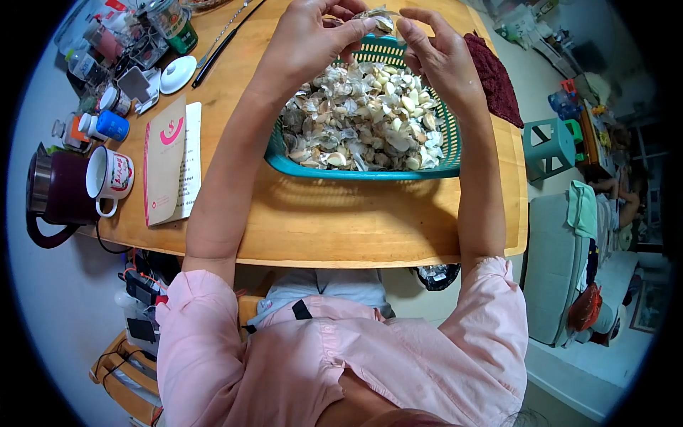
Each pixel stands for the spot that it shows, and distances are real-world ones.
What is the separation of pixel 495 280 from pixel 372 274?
30.8 centimetres

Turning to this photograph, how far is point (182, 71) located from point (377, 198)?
1.479ft

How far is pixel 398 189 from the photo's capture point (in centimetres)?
34.0

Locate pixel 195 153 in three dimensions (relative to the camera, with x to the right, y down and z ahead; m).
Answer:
(-0.244, -0.089, 0.294)

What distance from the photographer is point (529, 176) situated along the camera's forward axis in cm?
117.0

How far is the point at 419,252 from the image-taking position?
337 mm

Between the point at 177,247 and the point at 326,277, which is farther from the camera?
the point at 326,277

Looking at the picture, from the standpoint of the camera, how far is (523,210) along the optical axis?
14.64 inches

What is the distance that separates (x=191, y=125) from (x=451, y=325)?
511mm

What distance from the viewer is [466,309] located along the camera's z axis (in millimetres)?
240

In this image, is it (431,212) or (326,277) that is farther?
(326,277)

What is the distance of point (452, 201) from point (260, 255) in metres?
0.33

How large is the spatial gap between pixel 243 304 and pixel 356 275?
38.9 cm

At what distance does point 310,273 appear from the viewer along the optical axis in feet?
1.75

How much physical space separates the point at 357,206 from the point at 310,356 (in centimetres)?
22.7

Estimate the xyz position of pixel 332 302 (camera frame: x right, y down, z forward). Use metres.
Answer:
(-0.023, 0.204, 0.443)

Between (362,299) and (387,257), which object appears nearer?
(387,257)

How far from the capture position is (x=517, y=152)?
375 mm

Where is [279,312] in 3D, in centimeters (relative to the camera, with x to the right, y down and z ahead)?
(-13.8, 22.8, 42.3)

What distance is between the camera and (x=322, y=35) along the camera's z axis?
13.1 cm

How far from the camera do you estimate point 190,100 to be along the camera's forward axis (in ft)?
0.98
